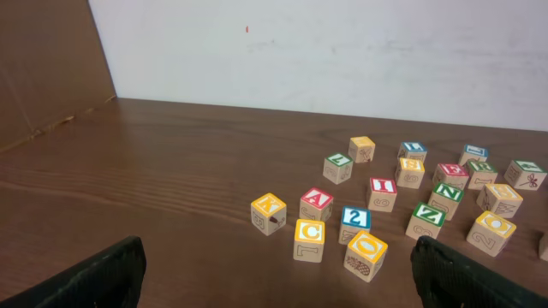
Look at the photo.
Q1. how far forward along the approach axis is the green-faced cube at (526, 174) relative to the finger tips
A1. 26 cm ahead.

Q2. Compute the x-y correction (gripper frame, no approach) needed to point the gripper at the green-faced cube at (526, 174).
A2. Shift 34 cm right and 12 cm down.

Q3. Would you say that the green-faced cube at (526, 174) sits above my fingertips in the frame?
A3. Yes.

